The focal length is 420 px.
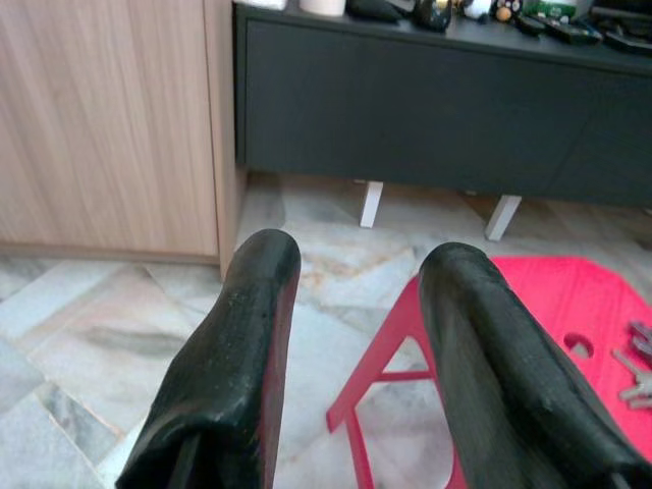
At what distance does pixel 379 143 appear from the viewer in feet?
3.009

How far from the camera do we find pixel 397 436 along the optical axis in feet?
2.441

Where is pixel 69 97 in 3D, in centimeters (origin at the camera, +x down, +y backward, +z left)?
(-23.4, -65.6, 41.1)

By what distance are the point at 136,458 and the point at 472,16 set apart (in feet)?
3.719

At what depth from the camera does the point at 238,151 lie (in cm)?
91.3

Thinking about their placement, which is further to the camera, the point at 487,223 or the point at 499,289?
the point at 487,223

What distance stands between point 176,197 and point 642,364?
74.8cm

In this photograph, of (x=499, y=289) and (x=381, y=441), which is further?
(x=381, y=441)

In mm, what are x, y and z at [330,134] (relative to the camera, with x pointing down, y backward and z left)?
(-237, -900, -11)

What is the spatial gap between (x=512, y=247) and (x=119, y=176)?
1055mm

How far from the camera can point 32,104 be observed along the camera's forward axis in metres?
0.661

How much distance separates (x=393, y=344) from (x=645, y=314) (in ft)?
0.928

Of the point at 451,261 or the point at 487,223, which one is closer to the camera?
the point at 451,261

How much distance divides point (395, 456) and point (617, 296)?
45.6cm

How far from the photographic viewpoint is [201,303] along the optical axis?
90.4cm

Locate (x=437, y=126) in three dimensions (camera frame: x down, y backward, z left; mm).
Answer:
(-255, -899, -247)

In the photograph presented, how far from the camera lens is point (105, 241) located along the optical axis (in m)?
0.861

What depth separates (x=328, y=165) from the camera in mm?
947

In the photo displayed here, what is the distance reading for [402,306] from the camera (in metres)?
0.490

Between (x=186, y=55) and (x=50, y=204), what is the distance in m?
0.420

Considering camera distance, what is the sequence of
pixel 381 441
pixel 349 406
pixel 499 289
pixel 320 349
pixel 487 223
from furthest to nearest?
pixel 487 223
pixel 320 349
pixel 381 441
pixel 349 406
pixel 499 289

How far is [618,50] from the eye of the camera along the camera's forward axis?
3.028 ft

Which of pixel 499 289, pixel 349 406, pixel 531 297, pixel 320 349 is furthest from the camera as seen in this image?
pixel 320 349
